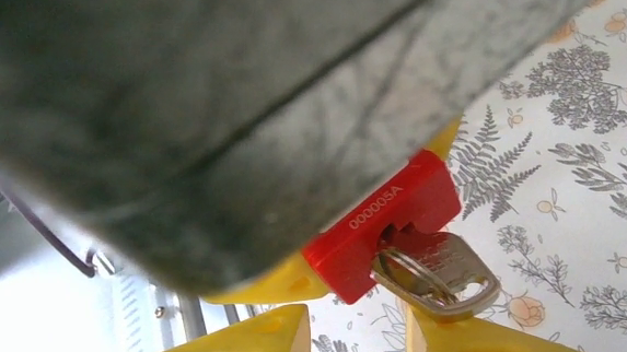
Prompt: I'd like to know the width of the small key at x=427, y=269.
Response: 25 millimeters

